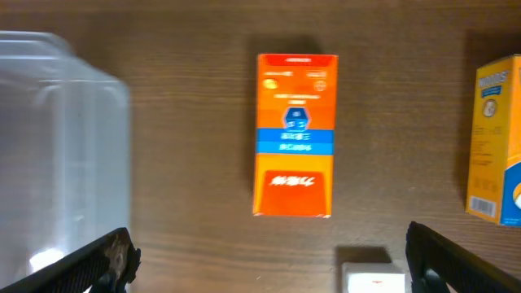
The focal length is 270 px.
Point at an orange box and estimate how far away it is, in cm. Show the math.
Position in the image: (295, 76)
Opposite edges: (293, 215), (298, 55)
Apparent size = √((298 - 293)² + (215 - 55)²) = 160 px
Physical size ≈ 14.5 cm
Depth = focal length × physical size / apparent size = 270 × 14.5 / 160 = 24.5 cm
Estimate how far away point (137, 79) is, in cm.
28.9
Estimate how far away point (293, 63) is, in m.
0.239
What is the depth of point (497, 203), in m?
0.226
